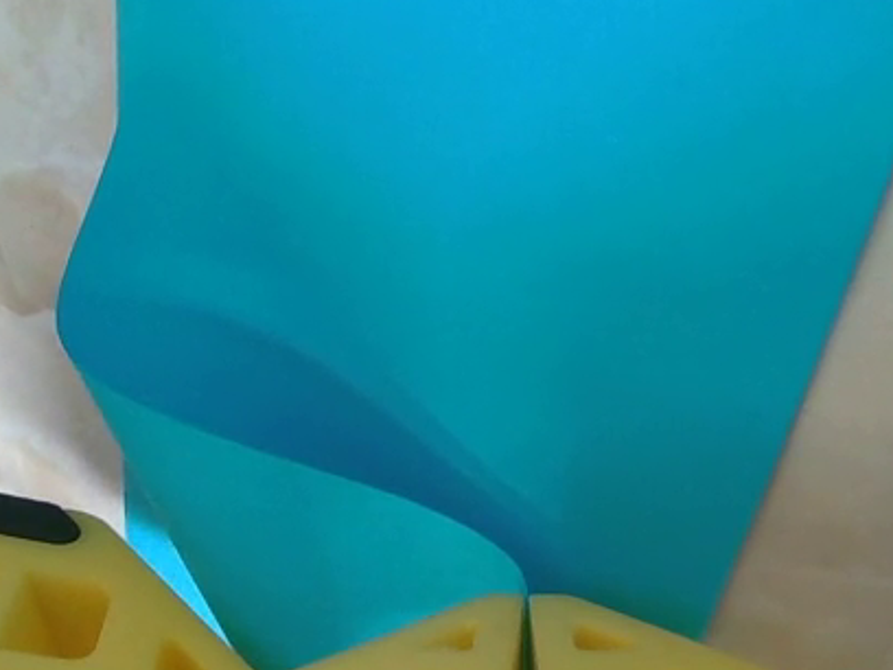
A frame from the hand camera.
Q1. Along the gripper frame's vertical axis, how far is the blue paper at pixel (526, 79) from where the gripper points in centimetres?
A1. 5.6 up

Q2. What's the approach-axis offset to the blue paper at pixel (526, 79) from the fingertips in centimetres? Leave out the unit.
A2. 1.4

